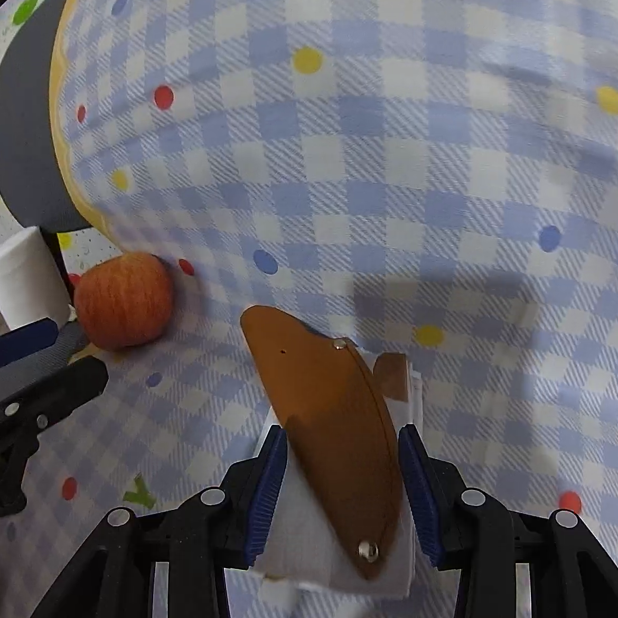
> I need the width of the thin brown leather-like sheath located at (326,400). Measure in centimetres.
4.6 centimetres.
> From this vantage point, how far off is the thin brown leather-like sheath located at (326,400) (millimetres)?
146 millimetres.
